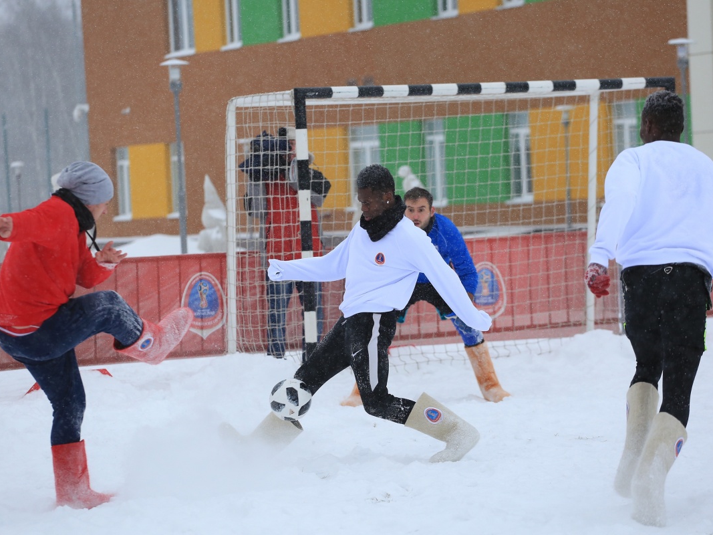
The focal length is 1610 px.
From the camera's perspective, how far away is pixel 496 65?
3656 cm

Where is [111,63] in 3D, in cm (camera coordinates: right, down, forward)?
(-743, -618, 4892)

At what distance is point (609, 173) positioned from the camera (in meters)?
6.80

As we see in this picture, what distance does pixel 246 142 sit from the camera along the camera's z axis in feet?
51.7

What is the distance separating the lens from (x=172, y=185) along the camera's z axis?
47.3 metres

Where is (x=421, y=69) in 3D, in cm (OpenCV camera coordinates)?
(156, -473, 3848)

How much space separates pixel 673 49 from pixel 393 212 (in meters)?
25.3

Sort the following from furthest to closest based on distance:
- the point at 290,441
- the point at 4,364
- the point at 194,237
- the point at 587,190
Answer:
the point at 194,237, the point at 587,190, the point at 4,364, the point at 290,441

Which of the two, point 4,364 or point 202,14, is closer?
point 4,364

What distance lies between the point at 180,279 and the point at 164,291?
19cm

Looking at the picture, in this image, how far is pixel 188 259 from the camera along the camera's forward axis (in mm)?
16082

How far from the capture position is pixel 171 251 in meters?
41.4

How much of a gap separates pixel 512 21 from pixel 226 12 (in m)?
11.6

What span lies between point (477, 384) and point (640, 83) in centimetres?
337

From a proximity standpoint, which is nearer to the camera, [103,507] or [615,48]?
[103,507]

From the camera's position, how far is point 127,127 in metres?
48.5

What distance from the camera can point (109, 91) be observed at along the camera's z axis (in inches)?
1936

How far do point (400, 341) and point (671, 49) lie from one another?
684 inches

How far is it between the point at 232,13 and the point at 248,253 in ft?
99.5

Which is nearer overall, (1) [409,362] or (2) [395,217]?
(2) [395,217]

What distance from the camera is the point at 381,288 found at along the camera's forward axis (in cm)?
837

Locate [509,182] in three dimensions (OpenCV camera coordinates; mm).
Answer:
(2627, -1451, 27692)

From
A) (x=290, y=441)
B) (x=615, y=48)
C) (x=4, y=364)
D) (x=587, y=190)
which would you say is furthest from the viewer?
(x=615, y=48)
